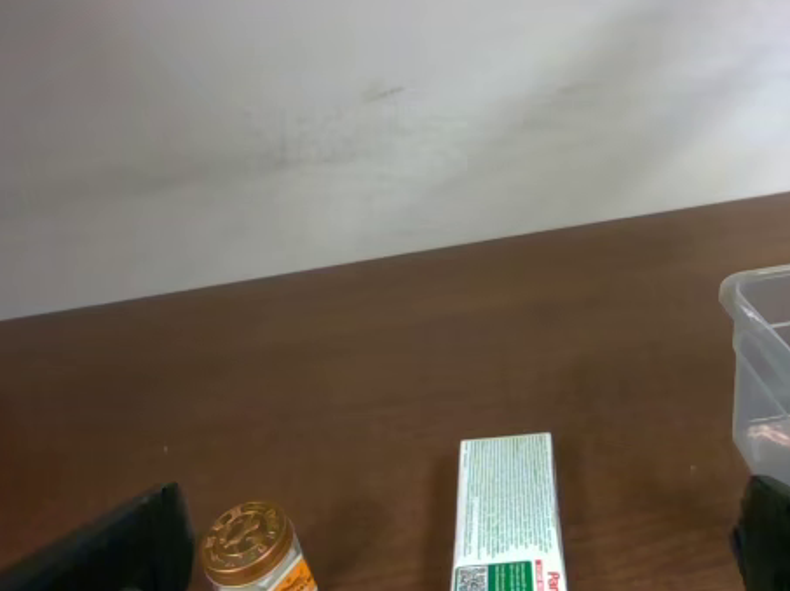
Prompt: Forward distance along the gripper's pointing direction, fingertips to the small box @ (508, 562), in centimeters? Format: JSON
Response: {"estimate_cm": 10.2}

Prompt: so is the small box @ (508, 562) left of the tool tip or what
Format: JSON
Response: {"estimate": false}

